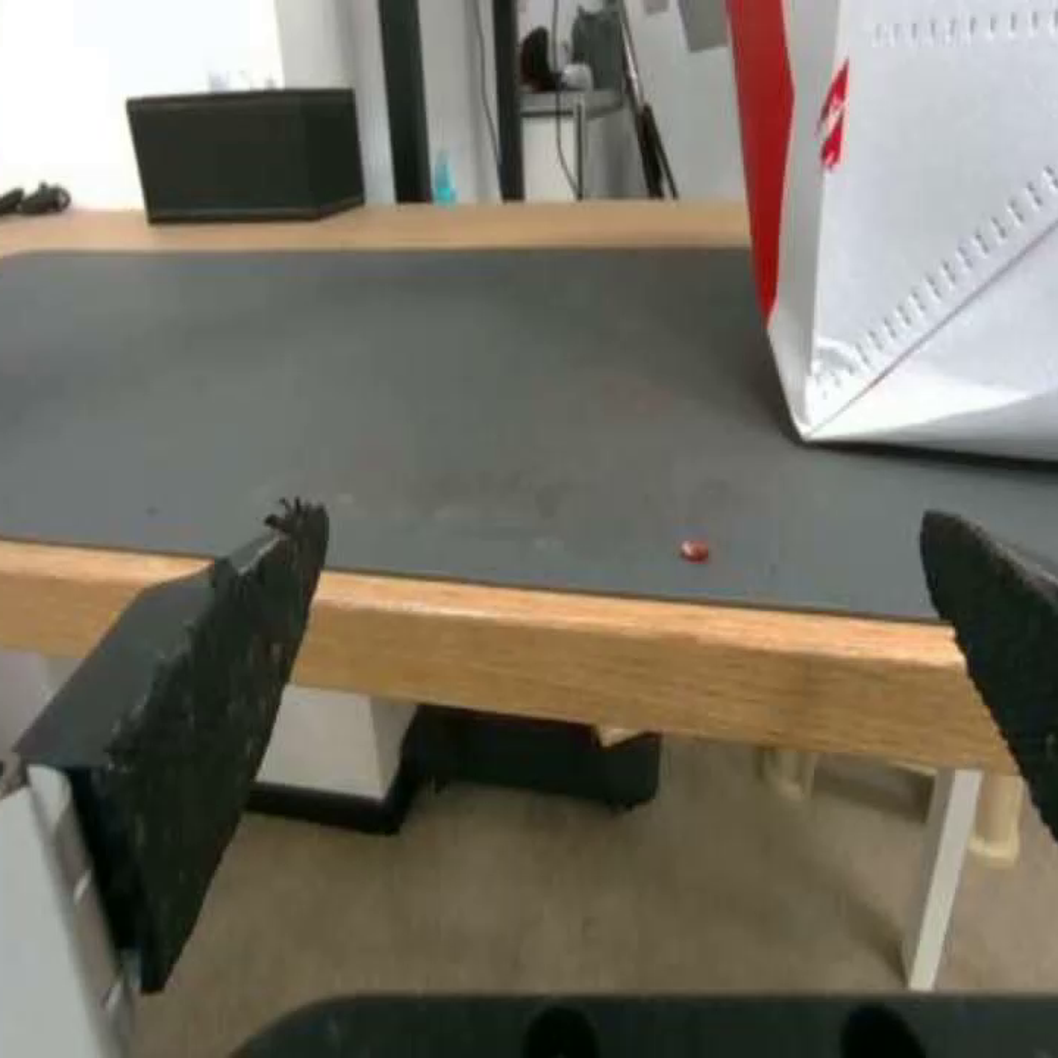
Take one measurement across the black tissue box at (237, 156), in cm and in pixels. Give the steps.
Actual size ≈ 22.7 cm
Edge pixels: (138, 162), (358, 150)
Apparent size = √((358 - 138)² + (162 - 150)²) = 220 px
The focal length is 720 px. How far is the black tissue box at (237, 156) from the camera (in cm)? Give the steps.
Distance from the camera = focal length · actual size / apparent size = 720 · 22.7 / 220 = 74.3 cm
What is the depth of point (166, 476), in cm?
28.0
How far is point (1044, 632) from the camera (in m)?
0.096
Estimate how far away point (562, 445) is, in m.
0.285
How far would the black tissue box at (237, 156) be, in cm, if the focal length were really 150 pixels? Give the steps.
Distance from the camera = focal length · actual size / apparent size = 150 · 22.7 / 220 = 15.5 cm
